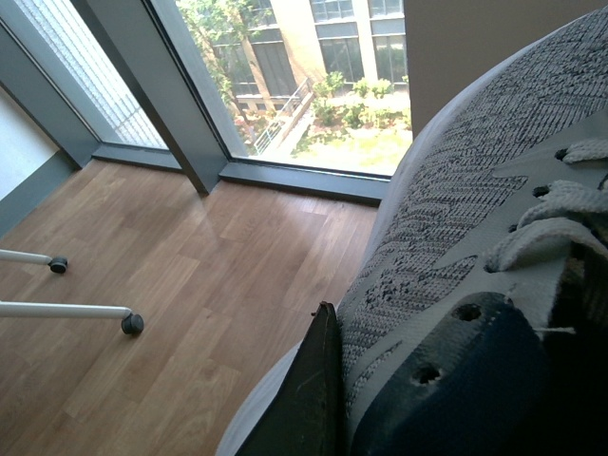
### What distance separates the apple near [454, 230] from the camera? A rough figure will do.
I can't see the apple here.

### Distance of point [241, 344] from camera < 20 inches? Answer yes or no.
No

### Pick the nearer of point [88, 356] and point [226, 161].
Point [88, 356]

